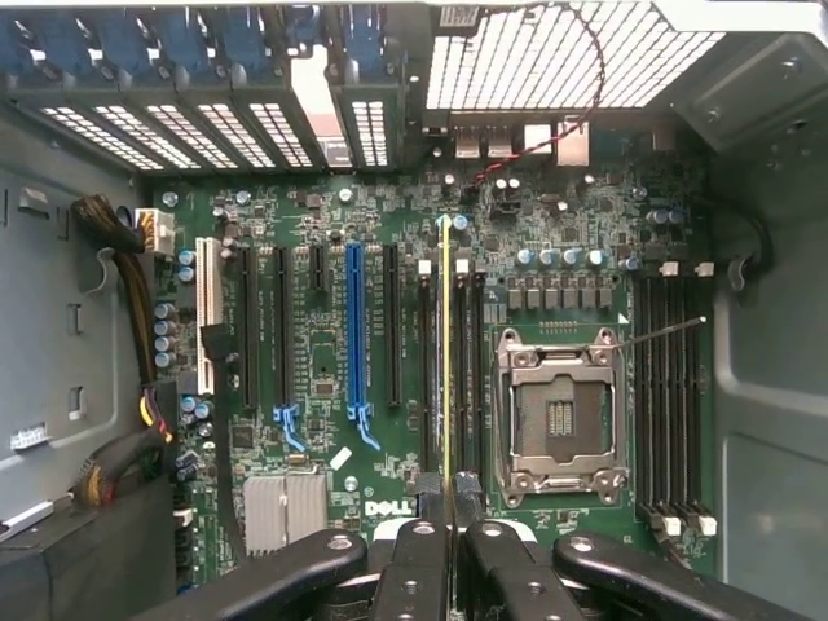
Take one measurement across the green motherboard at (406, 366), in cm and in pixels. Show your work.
Actual size ≈ 31.1 cm
Opposite edges: (179, 383), (710, 345)
Size in pixels = √((710 − 179)² + (383 − 345)²) = 532 px
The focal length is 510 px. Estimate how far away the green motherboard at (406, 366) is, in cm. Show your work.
Distance from the camera = focal length × actual size / size in pixels = 510 × 31.1 / 532 = 29.8 cm
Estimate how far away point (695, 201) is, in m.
0.290
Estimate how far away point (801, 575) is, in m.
0.240
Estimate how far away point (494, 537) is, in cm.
10.9
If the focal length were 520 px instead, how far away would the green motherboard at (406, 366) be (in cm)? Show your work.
Distance from the camera = focal length × actual size / size in pixels = 520 × 31.1 / 532 = 30.4 cm
